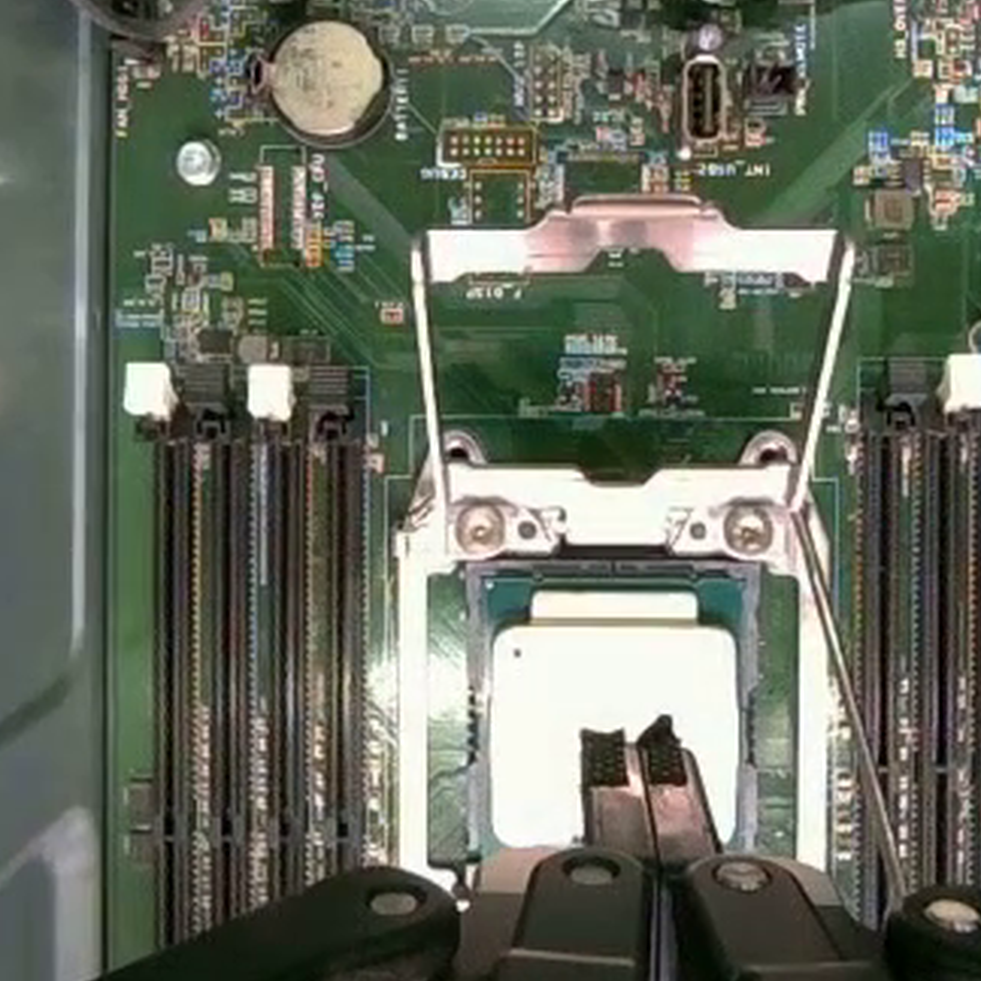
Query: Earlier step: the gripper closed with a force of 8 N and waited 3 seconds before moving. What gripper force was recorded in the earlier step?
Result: The recorded gripper force was 8 N.
Query: Width of the coin cell battery at (322, 71) please.
Result: Approximately 21 millimetres
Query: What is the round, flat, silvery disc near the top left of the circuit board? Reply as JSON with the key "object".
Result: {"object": "coin cell battery"}
Query: Tell me the distance between the camera and the coin cell battery at (322, 71).
Result: Approximately 207 millimetres
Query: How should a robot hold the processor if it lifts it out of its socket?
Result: It should grip it gently by its edges and lift it straight up, without touching the contacts underneath.
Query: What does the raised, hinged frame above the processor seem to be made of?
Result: It seems to be made of shiny metal.
